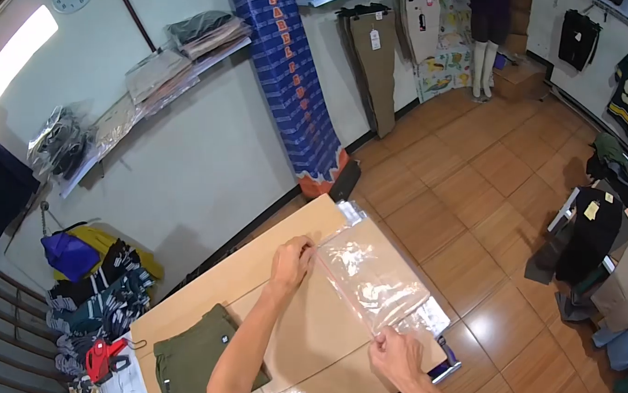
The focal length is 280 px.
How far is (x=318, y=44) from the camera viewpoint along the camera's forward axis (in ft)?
5.317

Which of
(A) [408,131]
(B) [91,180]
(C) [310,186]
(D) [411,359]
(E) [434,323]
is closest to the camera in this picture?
(D) [411,359]

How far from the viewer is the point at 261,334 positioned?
0.454 metres

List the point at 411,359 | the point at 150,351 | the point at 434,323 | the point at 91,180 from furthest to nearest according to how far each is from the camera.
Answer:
the point at 91,180, the point at 150,351, the point at 434,323, the point at 411,359

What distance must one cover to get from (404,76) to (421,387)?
7.083ft

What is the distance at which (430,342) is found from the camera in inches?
19.16

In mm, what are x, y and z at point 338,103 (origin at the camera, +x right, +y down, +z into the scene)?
(165, -634, 1864)

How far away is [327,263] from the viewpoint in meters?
0.625

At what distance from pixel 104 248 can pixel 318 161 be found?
51.71 inches

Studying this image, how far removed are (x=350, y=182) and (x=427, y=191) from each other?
1.714 ft

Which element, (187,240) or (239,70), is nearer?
(239,70)

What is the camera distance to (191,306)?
0.642 m

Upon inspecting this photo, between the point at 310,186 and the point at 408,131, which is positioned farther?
the point at 408,131

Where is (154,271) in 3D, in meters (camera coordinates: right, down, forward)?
(-1.001, 0.441, 1.530)

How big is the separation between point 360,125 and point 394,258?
5.101ft

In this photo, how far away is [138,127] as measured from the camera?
128.6 cm

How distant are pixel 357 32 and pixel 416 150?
938 millimetres

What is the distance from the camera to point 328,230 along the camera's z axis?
693 millimetres

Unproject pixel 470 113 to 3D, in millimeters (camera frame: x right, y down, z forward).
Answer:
(1276, -715, 2022)

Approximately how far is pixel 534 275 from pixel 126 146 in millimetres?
2407

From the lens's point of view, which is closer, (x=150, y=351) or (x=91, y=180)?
(x=150, y=351)

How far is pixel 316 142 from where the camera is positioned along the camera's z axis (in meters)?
1.673

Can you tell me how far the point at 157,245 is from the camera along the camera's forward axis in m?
1.710
